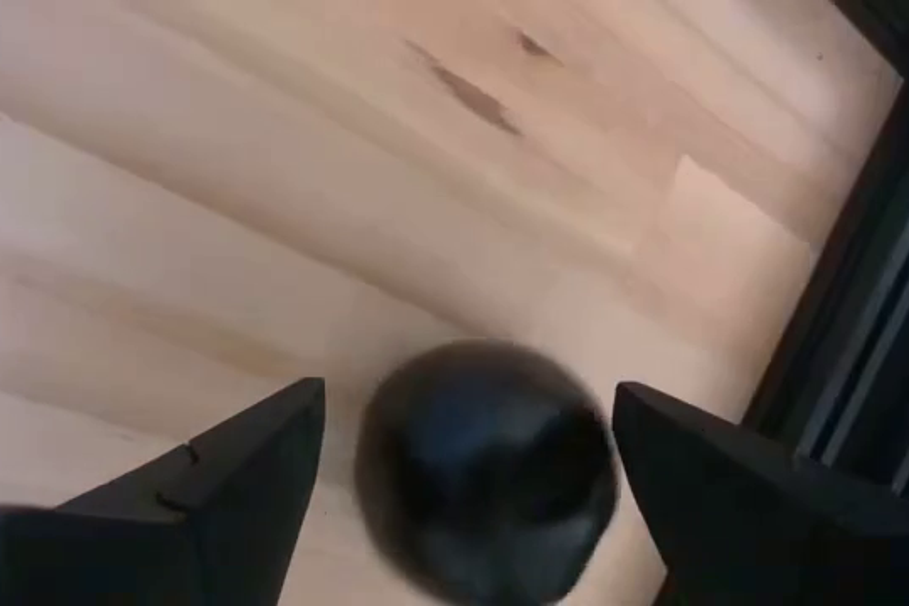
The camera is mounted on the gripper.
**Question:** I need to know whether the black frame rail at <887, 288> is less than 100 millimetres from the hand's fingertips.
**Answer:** No

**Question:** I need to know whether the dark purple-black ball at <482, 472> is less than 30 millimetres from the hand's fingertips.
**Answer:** Yes

